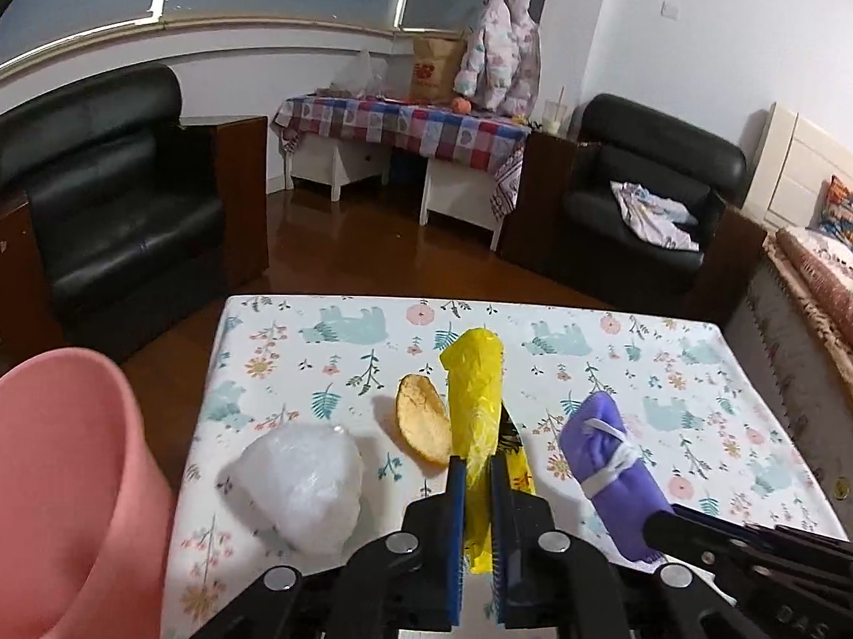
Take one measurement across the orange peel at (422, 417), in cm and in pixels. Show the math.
Real span ≈ 5.4 cm
Edge pixels: (419, 375), (426, 462)
Span in pixels = √((426 − 419)² + (462 − 375)²) = 87 px
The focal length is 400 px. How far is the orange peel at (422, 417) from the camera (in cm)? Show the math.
Depth = focal length × real span ÷ span in pixels = 400 × 5.4 ÷ 87 = 24.8 cm
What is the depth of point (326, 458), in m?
0.169
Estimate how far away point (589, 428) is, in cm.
20.8
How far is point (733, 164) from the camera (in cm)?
135.8
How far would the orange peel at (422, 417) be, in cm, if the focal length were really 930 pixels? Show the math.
Depth = focal length × real span ÷ span in pixels = 930 × 5.4 ÷ 87 = 57.7 cm
